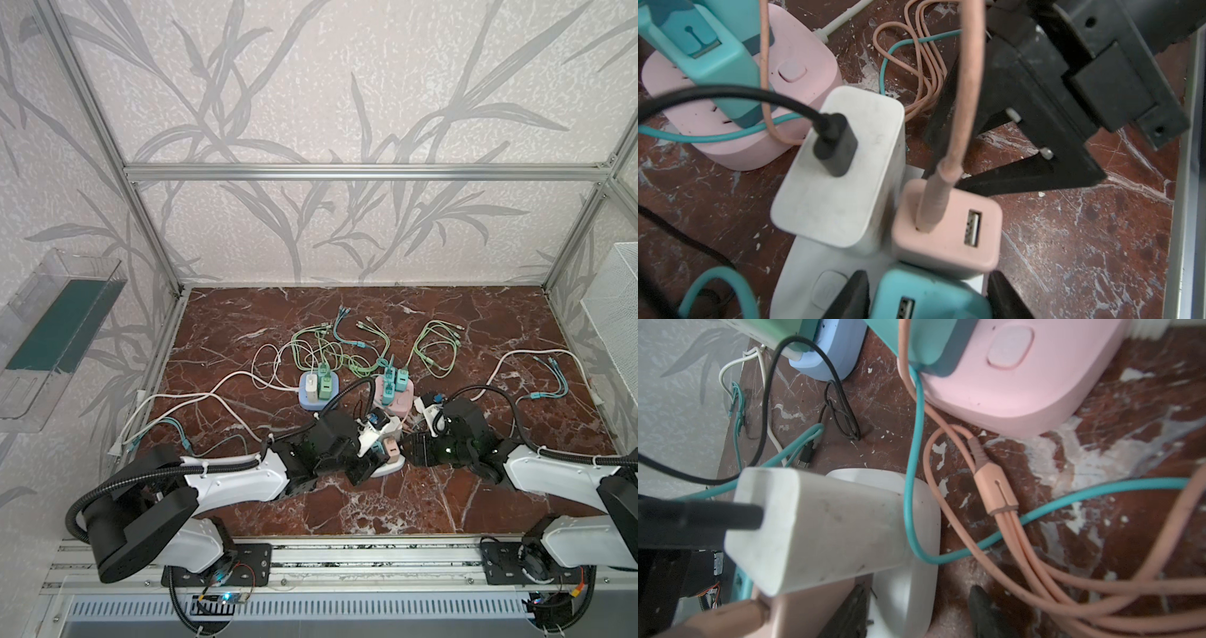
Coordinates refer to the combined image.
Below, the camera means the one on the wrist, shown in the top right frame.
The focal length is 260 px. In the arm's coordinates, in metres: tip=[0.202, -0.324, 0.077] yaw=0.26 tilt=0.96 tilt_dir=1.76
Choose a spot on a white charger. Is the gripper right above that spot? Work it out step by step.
White charger: at (832, 208)
Spot straight below the gripper: (914, 287)
Gap right in the picture: about -0.033 m
Gap up in the picture: about 0.021 m
Picture right, in the arm's axes = (cos(yaw), sin(yaw)) = (cos(0.26), sin(0.26)) = (0.966, 0.257)
Picture up, in the arm's axes = (-sin(yaw), cos(yaw)) = (-0.257, 0.966)
Move = gap right * picture right + gap up * picture up = -0.033 * (0.966, 0.257) + 0.021 * (-0.257, 0.966) = (-0.037, 0.012) m
New position = tip + move = (0.202, -0.324) + (-0.037, 0.012) = (0.165, -0.312) m
Distance to move = sqrt((-0.037)^2 + 0.012^2) = 0.039 m
Lined up (within 0.02 m)? 0.039 >= 0.02, so no
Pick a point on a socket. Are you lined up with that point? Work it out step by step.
Socket: at (810, 279)
Spot straight below the gripper: (914, 287)
Gap right in the picture: about -0.050 m
Gap up in the picture: about 0.003 m
Picture right, in the arm's axes = (cos(yaw), sin(yaw)) = (cos(0.26), sin(0.26)) = (0.966, 0.257)
Picture up, in the arm's axes = (-sin(yaw), cos(yaw)) = (-0.257, 0.966)
Move = gap right * picture right + gap up * picture up = -0.050 * (0.966, 0.257) + 0.003 * (-0.257, 0.966) = (-0.049, -0.010) m
New position = tip + move = (0.202, -0.324) + (-0.049, -0.010) = (0.153, -0.334) m
Distance to move = sqrt((-0.049)^2 + (-0.010)^2) = 0.050 m
Lined up (within 0.02 m)? 0.050 >= 0.02, so no
